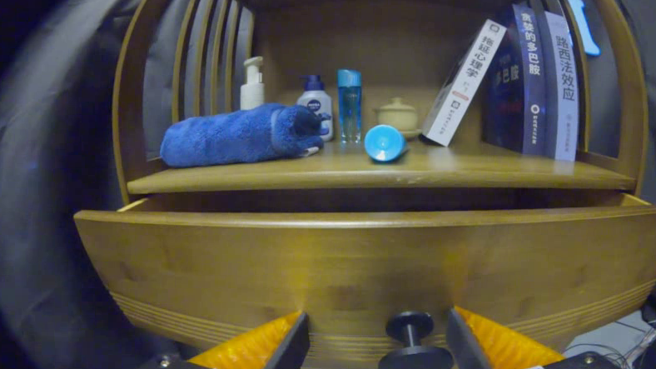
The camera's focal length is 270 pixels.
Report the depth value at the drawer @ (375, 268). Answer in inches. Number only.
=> 5.0
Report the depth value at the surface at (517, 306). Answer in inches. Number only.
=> 4.7
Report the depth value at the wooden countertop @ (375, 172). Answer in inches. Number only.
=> 7.5
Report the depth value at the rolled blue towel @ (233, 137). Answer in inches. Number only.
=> 9.9
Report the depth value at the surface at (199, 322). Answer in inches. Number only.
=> 6.2
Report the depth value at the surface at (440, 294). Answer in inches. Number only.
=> 4.9
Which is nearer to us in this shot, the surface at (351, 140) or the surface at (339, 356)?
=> surface at (339, 356)
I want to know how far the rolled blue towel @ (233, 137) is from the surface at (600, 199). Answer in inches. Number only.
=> 14.7
